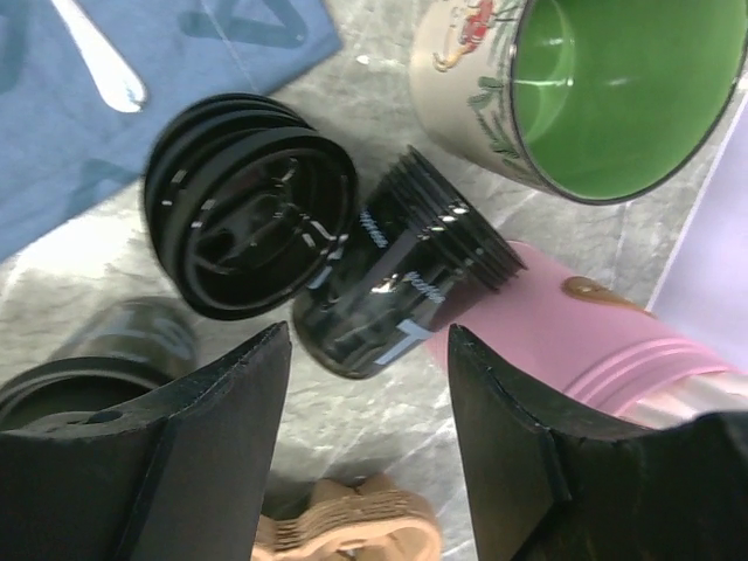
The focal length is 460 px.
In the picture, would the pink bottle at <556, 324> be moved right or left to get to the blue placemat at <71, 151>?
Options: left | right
left
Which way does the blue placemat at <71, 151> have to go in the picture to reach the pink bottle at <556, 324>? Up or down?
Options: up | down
down
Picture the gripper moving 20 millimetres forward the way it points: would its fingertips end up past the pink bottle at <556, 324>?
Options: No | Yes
No
